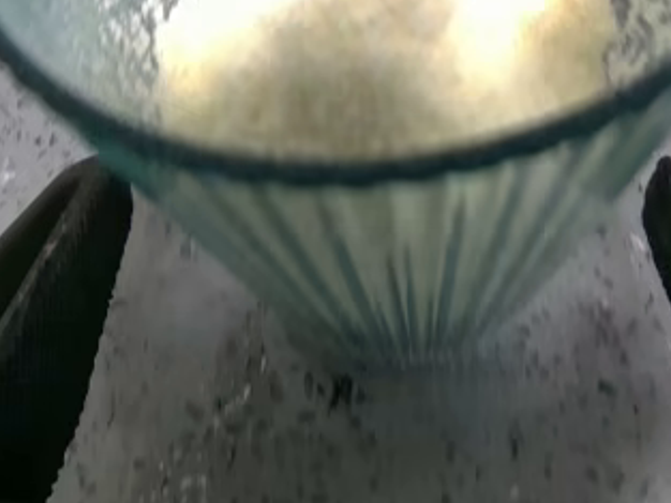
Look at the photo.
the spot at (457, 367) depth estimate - 0.150 meters
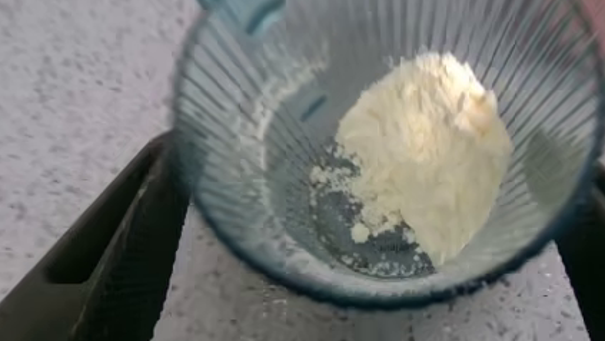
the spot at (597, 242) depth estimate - 0.094 meters
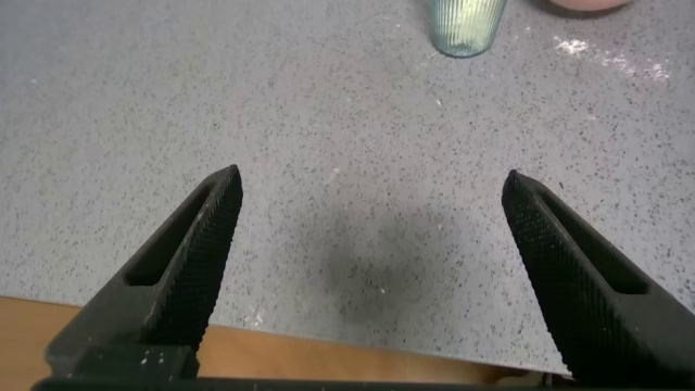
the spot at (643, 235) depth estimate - 0.286 meters
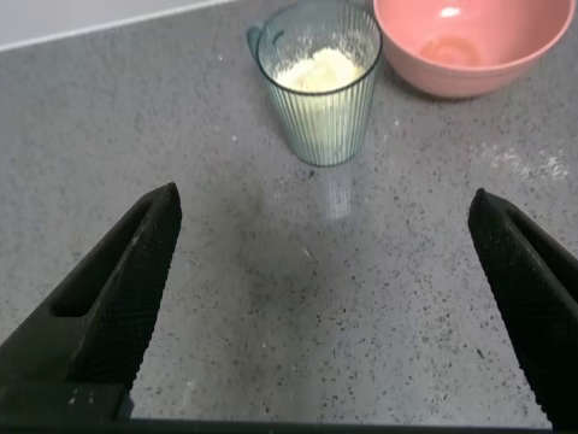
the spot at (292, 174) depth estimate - 0.344 meters
